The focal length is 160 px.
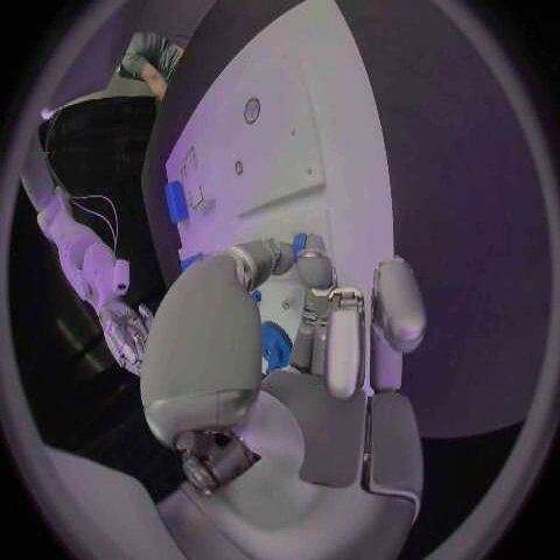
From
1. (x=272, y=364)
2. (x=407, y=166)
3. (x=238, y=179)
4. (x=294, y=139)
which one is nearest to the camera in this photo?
(x=407, y=166)

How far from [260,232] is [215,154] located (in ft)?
0.367

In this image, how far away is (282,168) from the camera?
0.429 ft

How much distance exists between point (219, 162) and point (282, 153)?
9.6cm

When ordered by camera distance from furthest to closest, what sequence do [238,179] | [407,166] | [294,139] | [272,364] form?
1. [272,364]
2. [238,179]
3. [294,139]
4. [407,166]

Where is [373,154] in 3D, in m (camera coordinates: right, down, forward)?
(0.071, -0.078, 0.094)

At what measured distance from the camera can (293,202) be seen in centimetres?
14.3

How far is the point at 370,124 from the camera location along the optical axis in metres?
0.086

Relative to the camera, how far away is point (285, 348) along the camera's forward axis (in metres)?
0.222

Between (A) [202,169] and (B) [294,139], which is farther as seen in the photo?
(A) [202,169]

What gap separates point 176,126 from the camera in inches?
8.54

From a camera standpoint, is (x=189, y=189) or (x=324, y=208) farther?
(x=189, y=189)

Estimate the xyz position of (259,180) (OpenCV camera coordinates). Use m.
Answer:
(-0.022, -0.082, 0.148)

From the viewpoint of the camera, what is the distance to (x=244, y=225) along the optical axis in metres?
0.183

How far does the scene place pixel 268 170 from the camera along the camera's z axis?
0.455 feet

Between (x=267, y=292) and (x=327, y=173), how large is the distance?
138 millimetres

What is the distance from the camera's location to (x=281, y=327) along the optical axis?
226mm

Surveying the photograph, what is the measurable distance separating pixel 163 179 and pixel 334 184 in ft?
1.340

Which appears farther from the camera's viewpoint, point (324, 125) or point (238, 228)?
point (238, 228)

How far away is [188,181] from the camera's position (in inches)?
8.02

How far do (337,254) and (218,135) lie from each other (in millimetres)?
186

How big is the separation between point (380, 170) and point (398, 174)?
14 millimetres

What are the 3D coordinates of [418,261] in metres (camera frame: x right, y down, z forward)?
(0.114, -0.013, 0.101)
